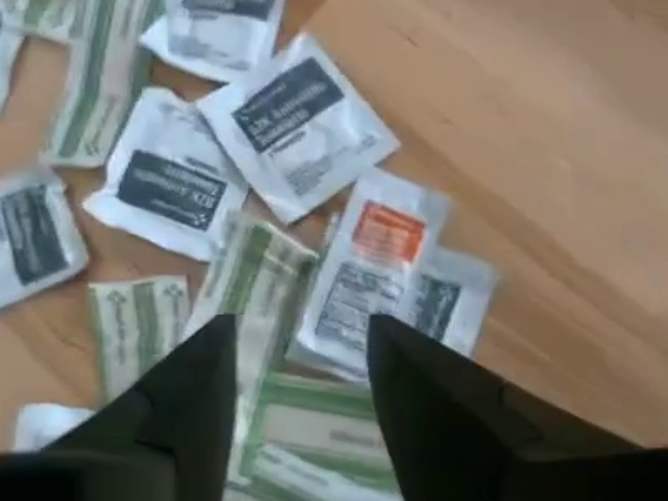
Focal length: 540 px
Vertically in the image, from the orange label at column 390, row 233 to the small packet at column 305, row 138: up or down?
Up.
Judging by the photo, is the orange label at column 390, row 233 left of the gripper fingertips or right of them?
Right.
